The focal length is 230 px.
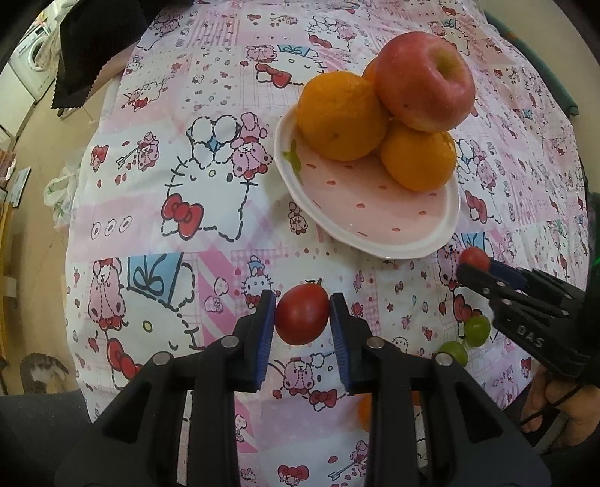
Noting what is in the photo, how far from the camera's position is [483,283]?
0.13m

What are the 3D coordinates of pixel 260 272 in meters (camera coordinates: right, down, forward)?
(-0.031, 0.024, 0.171)

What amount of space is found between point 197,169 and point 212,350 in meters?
0.17

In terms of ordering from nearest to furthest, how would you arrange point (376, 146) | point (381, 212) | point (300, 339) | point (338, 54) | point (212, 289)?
point (300, 339)
point (212, 289)
point (376, 146)
point (381, 212)
point (338, 54)

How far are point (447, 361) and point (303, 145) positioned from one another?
0.20 metres

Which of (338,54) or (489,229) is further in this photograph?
(338,54)

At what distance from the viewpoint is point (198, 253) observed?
16.0cm

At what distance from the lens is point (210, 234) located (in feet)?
0.55

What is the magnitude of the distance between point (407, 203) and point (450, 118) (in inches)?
4.31

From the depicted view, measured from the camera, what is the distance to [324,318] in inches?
4.54

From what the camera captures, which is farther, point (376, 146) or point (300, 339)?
point (376, 146)

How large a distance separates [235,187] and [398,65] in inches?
6.10

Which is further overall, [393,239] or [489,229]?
[489,229]

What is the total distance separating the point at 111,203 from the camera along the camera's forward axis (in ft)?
0.54

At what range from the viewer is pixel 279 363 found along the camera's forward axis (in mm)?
152

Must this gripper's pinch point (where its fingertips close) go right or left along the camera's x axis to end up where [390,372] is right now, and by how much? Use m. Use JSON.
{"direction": "right", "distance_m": 0.029}

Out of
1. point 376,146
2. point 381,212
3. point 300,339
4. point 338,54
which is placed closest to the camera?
point 300,339

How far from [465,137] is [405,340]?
0.31m

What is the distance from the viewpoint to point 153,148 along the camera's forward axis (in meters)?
0.18

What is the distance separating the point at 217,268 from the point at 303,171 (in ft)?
0.37

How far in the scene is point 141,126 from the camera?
187 millimetres

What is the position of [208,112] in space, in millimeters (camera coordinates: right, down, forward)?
(-98, -135, 203)

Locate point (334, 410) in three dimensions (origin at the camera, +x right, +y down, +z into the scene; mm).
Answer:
(26, 137, 147)

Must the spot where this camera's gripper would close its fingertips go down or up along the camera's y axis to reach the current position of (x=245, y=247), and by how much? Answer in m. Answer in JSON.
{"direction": "up", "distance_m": 0.029}

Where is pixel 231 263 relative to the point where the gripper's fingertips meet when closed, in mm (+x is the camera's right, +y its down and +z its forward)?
(-51, -18, 34)

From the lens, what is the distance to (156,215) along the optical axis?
0.542ft

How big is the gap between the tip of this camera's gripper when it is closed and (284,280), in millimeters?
45
